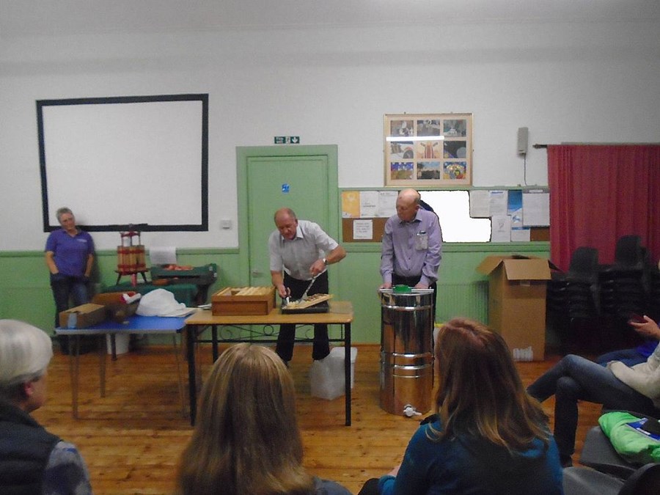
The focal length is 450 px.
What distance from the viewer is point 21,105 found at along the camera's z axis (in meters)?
5.18

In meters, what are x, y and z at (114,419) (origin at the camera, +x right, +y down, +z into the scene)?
(-1.60, 1.28, 3.32)

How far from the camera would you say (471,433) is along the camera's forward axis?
1140mm

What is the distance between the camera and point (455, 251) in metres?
4.97

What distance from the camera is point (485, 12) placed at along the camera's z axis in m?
4.62

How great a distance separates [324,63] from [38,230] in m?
3.85

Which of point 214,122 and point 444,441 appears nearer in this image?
point 444,441

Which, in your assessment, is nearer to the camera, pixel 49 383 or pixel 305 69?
pixel 49 383

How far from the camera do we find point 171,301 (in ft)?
11.7

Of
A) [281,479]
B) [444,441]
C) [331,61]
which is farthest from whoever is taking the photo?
[331,61]

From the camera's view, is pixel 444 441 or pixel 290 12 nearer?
pixel 444 441

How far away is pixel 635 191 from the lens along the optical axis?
4.83 meters

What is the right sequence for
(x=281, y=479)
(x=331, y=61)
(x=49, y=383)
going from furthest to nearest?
1. (x=331, y=61)
2. (x=49, y=383)
3. (x=281, y=479)

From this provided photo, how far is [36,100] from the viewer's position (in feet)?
16.9

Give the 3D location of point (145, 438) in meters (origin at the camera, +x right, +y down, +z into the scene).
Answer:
(-1.25, 1.30, 3.02)

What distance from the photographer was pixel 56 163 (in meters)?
5.18

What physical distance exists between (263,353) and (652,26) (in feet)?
19.2

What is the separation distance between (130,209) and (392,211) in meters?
2.99

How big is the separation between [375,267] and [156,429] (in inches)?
109

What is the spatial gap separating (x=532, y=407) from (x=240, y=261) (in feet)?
13.7

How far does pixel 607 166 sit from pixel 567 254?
1050mm

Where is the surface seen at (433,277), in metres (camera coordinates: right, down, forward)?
(0.88, 0.25, 3.76)

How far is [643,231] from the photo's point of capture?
4.83 m
